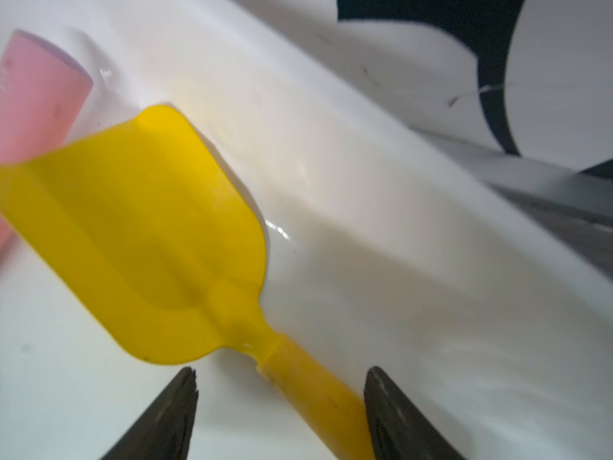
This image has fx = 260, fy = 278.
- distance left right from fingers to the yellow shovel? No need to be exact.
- 63 millimeters to the left
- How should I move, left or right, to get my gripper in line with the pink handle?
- left
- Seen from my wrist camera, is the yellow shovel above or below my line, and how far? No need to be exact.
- 50 millimeters up
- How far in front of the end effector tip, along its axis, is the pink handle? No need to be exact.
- 49 millimeters
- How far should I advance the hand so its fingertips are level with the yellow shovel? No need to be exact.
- 33 millimeters
